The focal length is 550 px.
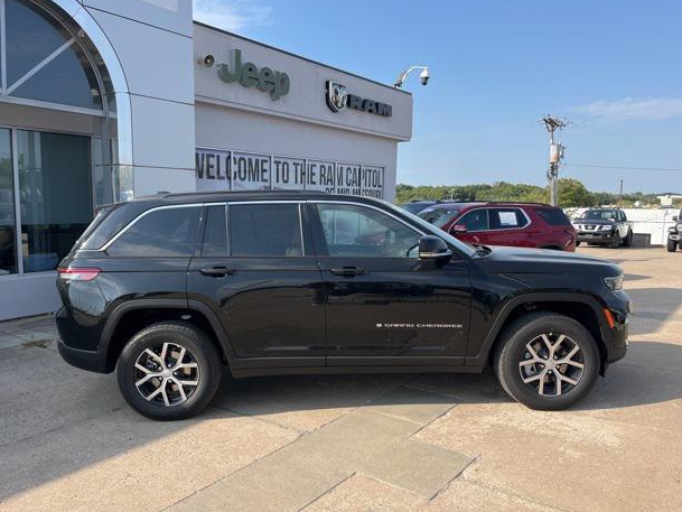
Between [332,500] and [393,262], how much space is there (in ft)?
6.20

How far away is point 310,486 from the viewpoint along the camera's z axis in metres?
3.33

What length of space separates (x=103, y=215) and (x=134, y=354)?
1193 millimetres

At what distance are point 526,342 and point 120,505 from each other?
311cm

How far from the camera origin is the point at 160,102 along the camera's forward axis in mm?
8228

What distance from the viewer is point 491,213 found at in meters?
10.4

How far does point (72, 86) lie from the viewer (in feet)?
25.9

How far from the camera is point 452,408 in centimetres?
454

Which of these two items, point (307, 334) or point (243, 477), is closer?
point (243, 477)

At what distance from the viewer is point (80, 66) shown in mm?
7942

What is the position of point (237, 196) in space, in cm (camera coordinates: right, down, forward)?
(-85, -49, 458)

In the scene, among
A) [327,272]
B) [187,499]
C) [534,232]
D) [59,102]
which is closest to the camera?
[187,499]

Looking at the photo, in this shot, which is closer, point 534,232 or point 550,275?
point 550,275

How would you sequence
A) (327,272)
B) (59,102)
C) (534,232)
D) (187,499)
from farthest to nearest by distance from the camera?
(534,232), (59,102), (327,272), (187,499)

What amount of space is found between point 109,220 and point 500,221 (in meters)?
7.70

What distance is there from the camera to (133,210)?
4493 mm

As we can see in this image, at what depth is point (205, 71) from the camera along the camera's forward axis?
385 inches

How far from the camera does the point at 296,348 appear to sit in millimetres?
4387

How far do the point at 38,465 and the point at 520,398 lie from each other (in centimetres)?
354

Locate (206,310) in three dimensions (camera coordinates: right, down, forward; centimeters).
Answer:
(-105, 43, 431)

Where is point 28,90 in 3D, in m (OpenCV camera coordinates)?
(-4.18, -2.22, 7.40)

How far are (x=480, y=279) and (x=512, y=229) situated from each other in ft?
20.9

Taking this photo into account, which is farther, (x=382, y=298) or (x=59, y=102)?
(x=59, y=102)
